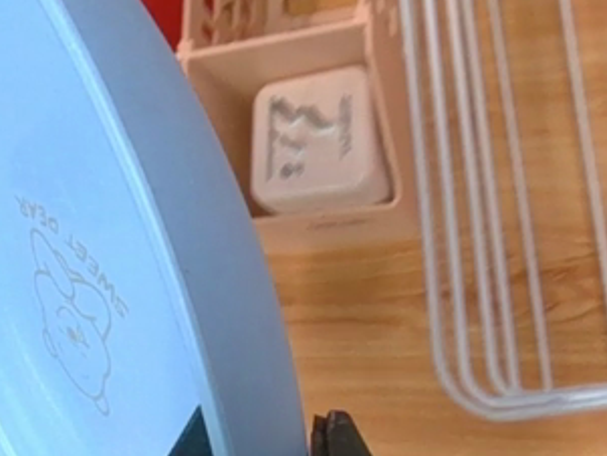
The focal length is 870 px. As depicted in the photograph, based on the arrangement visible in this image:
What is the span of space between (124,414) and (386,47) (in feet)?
0.800

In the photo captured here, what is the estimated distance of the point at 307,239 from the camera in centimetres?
41.7

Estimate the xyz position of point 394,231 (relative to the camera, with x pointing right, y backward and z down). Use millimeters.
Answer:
(42, -409, 2)

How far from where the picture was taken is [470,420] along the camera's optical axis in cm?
38.0

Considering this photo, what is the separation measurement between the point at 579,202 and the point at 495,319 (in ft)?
0.211

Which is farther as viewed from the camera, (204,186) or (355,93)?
(355,93)

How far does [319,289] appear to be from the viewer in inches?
16.72

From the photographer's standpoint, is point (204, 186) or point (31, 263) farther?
point (31, 263)

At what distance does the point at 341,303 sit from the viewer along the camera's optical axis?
0.419m

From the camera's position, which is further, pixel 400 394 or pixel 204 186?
pixel 400 394

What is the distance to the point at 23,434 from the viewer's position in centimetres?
22.3

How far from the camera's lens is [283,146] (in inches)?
15.08

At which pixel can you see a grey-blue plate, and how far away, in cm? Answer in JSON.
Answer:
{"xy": [21, 208], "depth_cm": 19.1}

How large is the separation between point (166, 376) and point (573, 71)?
12.10 inches

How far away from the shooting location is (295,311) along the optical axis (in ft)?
1.397

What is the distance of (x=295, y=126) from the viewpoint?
38.3cm

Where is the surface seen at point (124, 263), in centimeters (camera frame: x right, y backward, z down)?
(-3.3, -16.1, 0.7)

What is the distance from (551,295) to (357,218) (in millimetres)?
92
